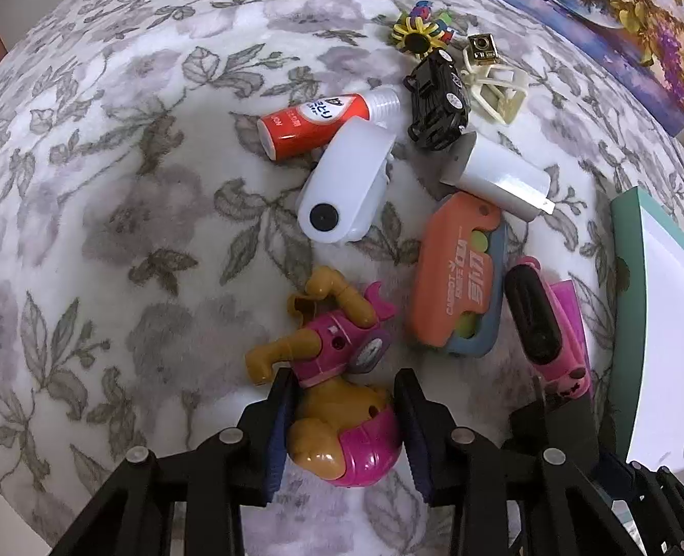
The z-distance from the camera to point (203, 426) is 11.2 centimeters.
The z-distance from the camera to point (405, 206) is 14.6 centimeters.
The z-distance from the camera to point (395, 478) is 11.5 centimeters.
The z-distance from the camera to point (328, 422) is 9.2 centimeters.
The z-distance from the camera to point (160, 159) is 13.8 centimeters.
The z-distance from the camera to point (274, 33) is 17.2 centimeters.
